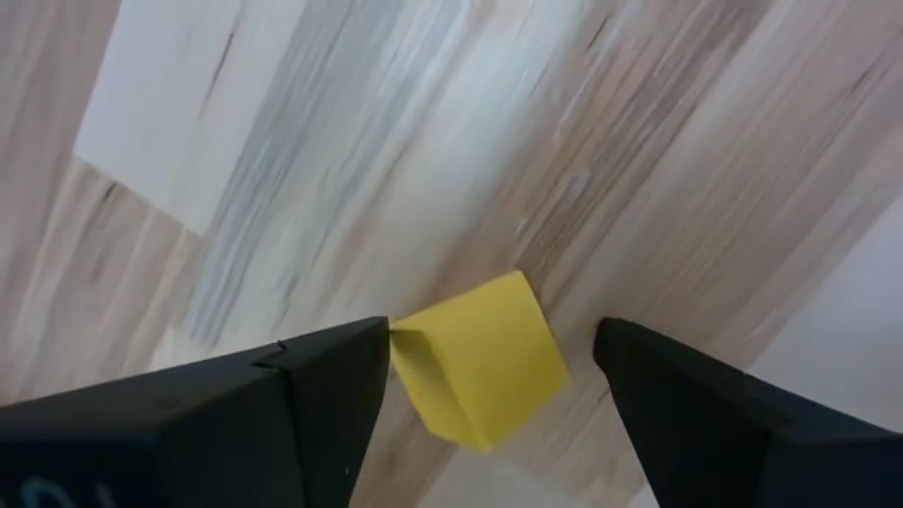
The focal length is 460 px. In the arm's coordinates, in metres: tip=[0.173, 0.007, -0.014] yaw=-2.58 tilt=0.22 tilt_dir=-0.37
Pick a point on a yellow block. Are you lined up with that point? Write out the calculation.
Yellow block: pixel (479, 359)
Going straight down, the gripper lands at: (498, 337)
Offset right in the picture ≈ -0.005 m
Offset up in the picture ≈ -0.004 m
Picture right, in the arm's axes = (cos(yaw), sin(yaw)) = (cos(-2.58), sin(-2.58)) = (-0.846, -0.533)
Picture up, in the arm's axes = (-sin(yaw), cos(yaw)) = (0.533, -0.846)
Move = offset right · picture right + offset up · picture up = -0.005 · (-0.846, -0.533) + (-0.004) · (0.533, -0.846) = (0.002, 0.006) m
New position = tip + move = (0.173, 0.007) + (0.002, 0.006) = (0.175, 0.013) m
Distance to move = √(0.002² + 0.006²) = 0.006 m
Lined up (within 0.02 m)? 0.006 < 0.02, so yes
